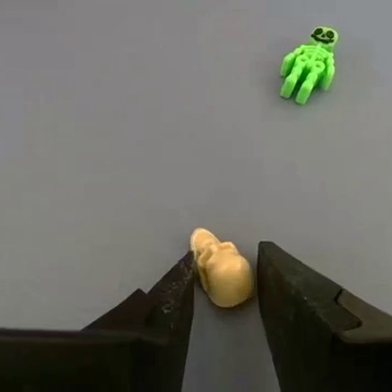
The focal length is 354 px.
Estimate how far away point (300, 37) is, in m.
0.15
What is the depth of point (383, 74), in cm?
14.3
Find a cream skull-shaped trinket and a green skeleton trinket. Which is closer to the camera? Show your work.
Cream skull-shaped trinket: at (222, 273), depth ≈ 9.6 cm
Green skeleton trinket: at (309, 65), depth ≈ 13.3 cm
Compare the depths: 9.6 < 13.3
Closer: cream skull-shaped trinket
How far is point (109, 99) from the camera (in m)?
0.14
